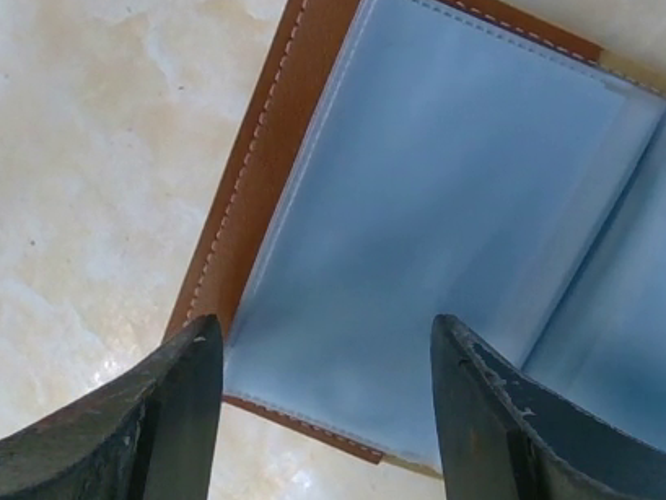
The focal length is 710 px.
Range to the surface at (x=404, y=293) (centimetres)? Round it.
15
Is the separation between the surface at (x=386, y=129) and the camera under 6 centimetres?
no
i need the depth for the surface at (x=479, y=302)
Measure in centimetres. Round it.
15
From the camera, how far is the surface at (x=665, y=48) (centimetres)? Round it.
14
